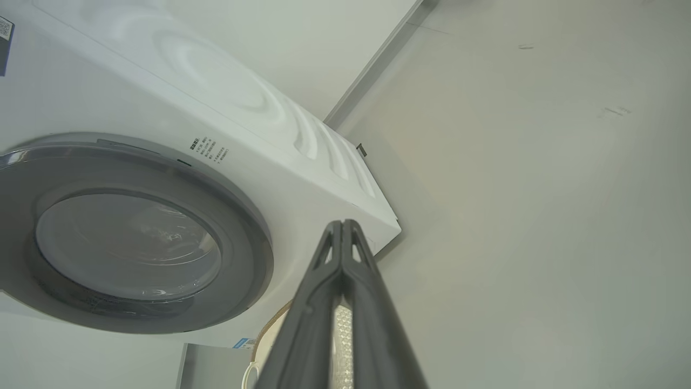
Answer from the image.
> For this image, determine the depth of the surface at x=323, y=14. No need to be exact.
Estimated at 86 centimeters.
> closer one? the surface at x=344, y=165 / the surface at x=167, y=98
The surface at x=167, y=98, it seems.
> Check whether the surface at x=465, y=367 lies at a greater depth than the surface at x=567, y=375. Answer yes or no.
yes
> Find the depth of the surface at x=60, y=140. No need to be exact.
Roughly 31 centimeters from the viewpoint.
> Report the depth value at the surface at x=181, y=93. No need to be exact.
Roughly 36 centimeters.
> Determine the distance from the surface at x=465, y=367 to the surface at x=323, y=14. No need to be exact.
Close to 101 centimeters.
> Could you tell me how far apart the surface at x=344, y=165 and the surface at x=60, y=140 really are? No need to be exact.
The distance is about 47 centimeters.
